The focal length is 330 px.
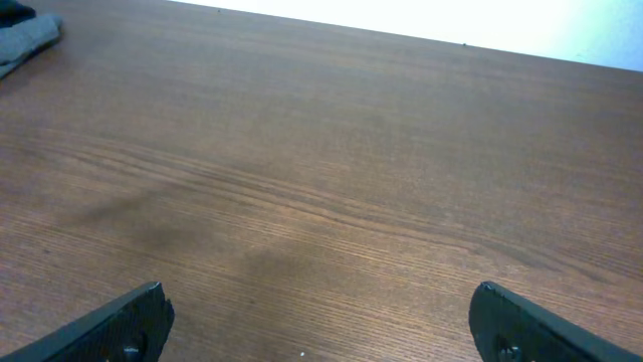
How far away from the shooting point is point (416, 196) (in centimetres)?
30.4

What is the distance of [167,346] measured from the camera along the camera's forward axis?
20.4 cm

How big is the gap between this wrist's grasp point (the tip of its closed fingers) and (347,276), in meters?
0.156

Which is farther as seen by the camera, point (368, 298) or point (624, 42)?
point (624, 42)

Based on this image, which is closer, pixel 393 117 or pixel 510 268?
pixel 510 268

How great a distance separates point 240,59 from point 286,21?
161 millimetres

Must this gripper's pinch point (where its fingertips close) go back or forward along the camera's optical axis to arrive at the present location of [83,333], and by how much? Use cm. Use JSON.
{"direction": "back", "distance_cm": 3.1}

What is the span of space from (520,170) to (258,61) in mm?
360

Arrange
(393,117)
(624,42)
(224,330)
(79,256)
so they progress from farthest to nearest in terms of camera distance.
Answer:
(624,42)
(393,117)
(79,256)
(224,330)

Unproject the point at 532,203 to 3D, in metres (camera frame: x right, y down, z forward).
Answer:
(0.203, 0.023, 0.307)

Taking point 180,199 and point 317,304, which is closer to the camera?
point 317,304

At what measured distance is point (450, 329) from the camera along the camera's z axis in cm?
22.2

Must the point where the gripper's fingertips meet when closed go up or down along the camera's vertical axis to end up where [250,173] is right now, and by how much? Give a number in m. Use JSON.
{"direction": "up", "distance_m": 0.041}

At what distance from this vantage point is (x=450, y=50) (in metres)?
0.531

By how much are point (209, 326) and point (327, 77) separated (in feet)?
1.118

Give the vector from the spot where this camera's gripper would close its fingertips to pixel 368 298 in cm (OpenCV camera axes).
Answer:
(3.6, 5.0, 13.9)

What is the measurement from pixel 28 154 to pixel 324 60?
36.6 cm

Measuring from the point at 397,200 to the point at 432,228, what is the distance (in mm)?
40

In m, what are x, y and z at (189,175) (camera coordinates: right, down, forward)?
(-0.121, -0.004, 0.305)

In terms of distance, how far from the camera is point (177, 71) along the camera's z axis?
433 millimetres

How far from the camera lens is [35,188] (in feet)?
0.931

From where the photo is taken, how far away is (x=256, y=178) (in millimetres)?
308

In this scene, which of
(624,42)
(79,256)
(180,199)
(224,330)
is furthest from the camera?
(624,42)

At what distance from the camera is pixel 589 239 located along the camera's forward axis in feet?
0.923

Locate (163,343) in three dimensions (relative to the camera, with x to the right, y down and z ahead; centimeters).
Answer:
(-4.5, 4.7, 9.4)

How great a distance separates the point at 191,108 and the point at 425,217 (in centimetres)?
28.4

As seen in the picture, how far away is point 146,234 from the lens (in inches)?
10.17
